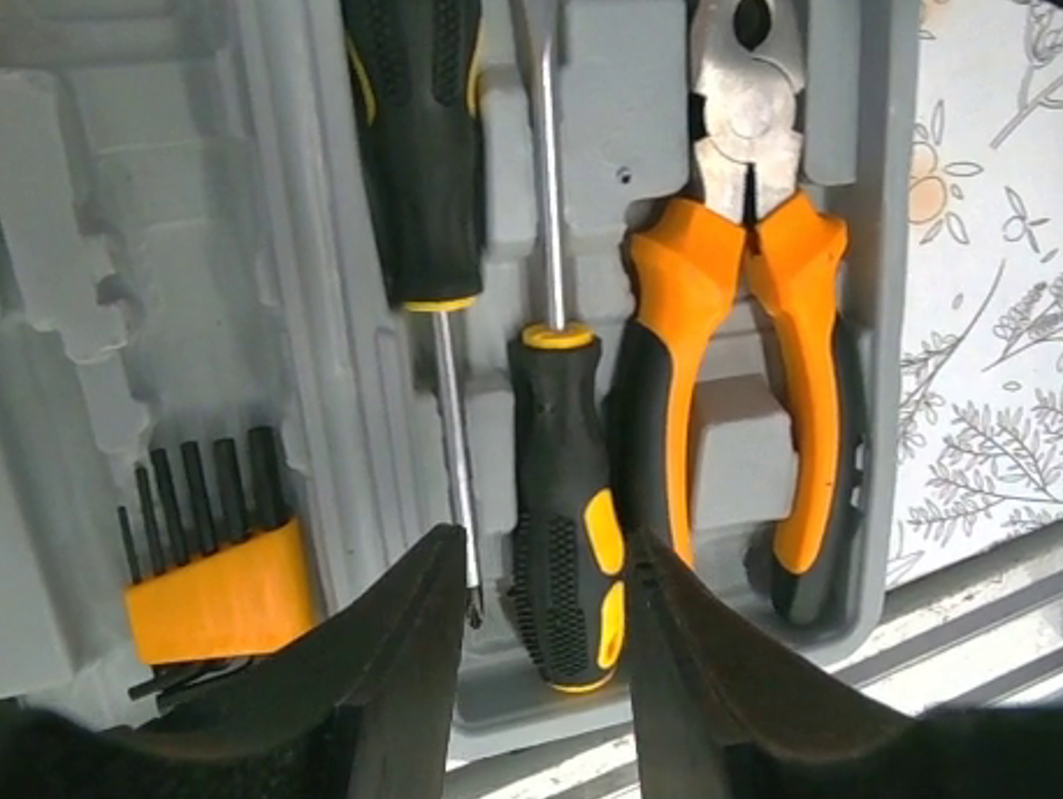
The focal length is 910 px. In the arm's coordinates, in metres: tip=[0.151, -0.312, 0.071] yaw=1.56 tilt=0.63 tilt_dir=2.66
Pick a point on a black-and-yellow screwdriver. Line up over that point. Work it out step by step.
Black-and-yellow screwdriver: at (569, 540)
Spot straight below the gripper: (474, 456)
Gap right in the image: about 0.018 m
Gap up in the image: about -0.019 m
Image right, in the arm's axes = (cos(yaw), sin(yaw)) = (cos(1.56), sin(1.56)) = (0.011, 1.000)
Image up, in the arm's axes = (-sin(yaw), cos(yaw)) = (-1.000, 0.011)
Move = gap right * image right + gap up * image up = 0.018 * (0.011, 1.000) + (-0.019) * (-1.000, 0.011) = (0.019, 0.018) m
Goal = tip + move = (0.151, -0.312) + (0.019, 0.018) = (0.170, -0.294) m
Distance to move = sqrt(0.019^2 + 0.018^2) = 0.026 m
Already lined up (within 0.02 m)? 0.026 >= 0.02, so no
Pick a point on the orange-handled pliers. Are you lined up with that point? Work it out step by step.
Orange-handled pliers: at (755, 224)
Spot straight below the gripper: (474, 456)
Gap right in the image: about 0.059 m
Gap up in the image: about 0.047 m
Image right, in the arm's axes = (cos(yaw), sin(yaw)) = (cos(1.56), sin(1.56)) = (0.011, 1.000)
Image up, in the arm's axes = (-sin(yaw), cos(yaw)) = (-1.000, 0.011)
Move = gap right * image right + gap up * image up = 0.059 * (0.011, 1.000) + 0.047 * (-1.000, 0.011) = (-0.046, 0.060) m
Goal = tip + move = (0.151, -0.312) + (-0.046, 0.060) = (0.105, -0.252) m
Distance to move = sqrt((-0.046)^2 + 0.060^2) = 0.076 m
Lined up (within 0.02 m)? 0.076 >= 0.02, so no
